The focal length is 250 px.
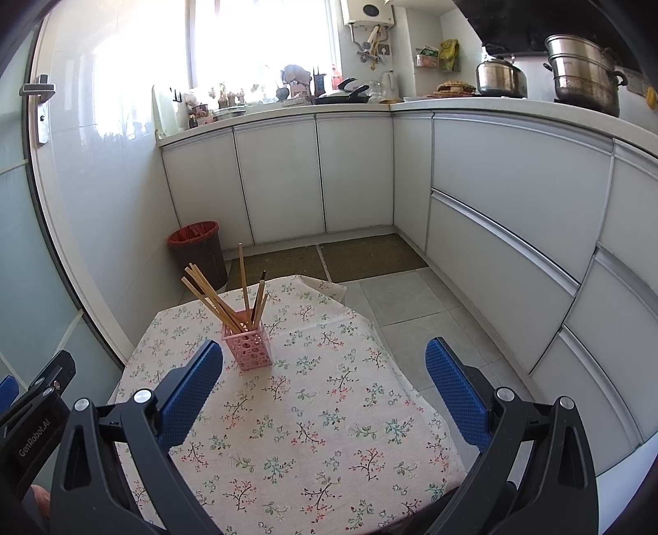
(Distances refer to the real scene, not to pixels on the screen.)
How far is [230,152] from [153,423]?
1277mm

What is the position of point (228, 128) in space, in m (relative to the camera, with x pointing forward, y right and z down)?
(1.021, -0.464, -0.691)

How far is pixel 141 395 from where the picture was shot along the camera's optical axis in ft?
0.20

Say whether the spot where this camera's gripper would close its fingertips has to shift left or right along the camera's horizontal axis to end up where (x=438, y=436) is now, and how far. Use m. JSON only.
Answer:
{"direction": "right", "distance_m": 0.185}

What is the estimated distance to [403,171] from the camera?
1.17 metres

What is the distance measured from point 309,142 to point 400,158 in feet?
1.53

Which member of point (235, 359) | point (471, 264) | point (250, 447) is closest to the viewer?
point (250, 447)

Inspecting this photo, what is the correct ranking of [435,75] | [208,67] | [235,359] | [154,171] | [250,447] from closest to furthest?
[250,447]
[235,359]
[154,171]
[435,75]
[208,67]

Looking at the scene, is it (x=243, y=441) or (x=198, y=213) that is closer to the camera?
(x=243, y=441)

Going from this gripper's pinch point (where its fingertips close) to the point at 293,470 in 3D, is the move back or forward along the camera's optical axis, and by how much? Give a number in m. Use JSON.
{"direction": "forward", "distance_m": 0.170}

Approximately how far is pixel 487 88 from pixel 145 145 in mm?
1473

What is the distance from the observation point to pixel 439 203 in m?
0.92

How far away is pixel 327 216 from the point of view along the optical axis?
4.478 ft

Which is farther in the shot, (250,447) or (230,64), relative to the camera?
(230,64)

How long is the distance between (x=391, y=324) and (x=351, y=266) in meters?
0.44

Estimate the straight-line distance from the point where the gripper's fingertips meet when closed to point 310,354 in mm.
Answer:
398

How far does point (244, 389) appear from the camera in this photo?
43.6 cm

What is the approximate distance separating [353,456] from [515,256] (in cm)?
64.0

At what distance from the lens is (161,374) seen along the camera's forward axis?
1.508 ft

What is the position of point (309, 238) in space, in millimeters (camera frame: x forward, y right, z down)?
(1437, -85, -193)

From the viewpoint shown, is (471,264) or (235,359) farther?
(471,264)

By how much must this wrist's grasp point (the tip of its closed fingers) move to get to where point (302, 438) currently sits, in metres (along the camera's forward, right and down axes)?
(0.218, -0.037, 0.233)

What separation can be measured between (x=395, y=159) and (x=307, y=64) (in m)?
1.03

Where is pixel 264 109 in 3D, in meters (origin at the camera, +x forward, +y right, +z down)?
(1.430, -0.409, -1.101)

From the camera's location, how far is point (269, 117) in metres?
1.02

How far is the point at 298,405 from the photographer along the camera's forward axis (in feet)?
1.32

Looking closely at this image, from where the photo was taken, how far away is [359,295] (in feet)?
3.52
